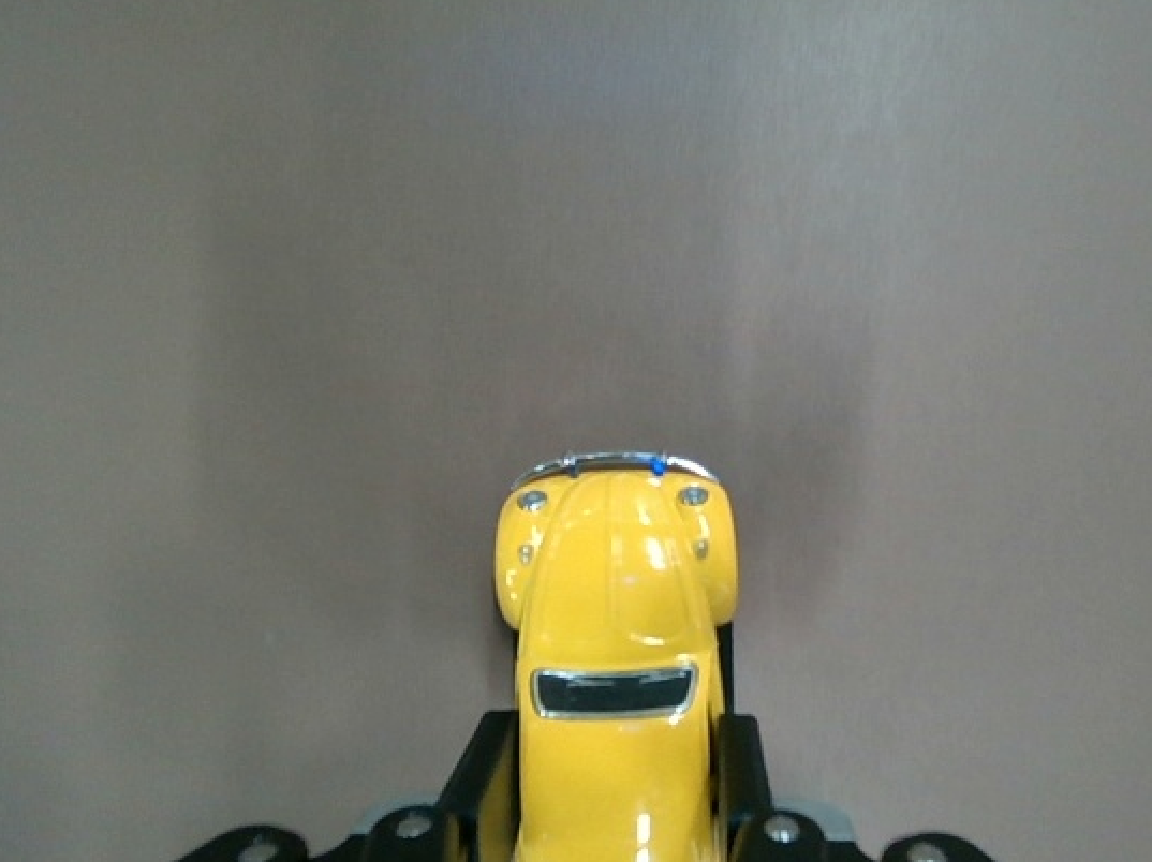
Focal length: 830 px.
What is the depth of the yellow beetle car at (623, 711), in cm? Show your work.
Real size ≈ 3.8 cm
Opposite edges: (518, 711), (728, 711)
Apparent size = 728 − 518 = 210 px
Distance = focal length × real size / apparent size = 830 × 3.8 / 210 = 15.0 cm
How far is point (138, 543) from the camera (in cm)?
17.2
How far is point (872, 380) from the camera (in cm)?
17.2
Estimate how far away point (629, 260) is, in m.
0.170
